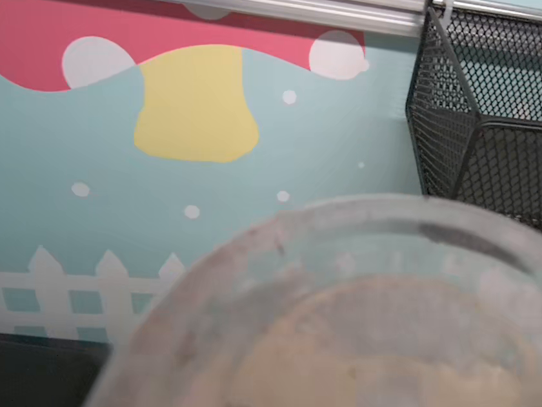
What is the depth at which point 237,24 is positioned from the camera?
0.364 meters

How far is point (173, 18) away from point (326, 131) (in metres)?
0.149

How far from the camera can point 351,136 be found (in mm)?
403

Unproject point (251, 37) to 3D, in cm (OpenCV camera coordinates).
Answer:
(-1.1, -12.8, 36.7)

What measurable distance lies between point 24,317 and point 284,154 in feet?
1.087

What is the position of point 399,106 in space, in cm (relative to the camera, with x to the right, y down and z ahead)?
(12.0, -8.4, 38.3)

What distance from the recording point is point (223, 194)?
0.446 meters

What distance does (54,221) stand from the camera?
1.558 feet

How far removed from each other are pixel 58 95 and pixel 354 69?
0.799 ft

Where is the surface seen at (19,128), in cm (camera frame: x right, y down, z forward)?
(-19.8, -5.9, 42.6)

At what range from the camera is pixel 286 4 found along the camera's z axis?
31.5cm

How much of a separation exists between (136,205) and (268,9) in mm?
227

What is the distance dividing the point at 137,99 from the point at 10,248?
202mm

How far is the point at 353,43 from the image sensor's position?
0.360 meters

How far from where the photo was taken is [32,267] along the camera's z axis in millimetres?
505

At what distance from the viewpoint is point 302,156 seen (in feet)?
1.372

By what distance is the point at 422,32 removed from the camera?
30.4 centimetres
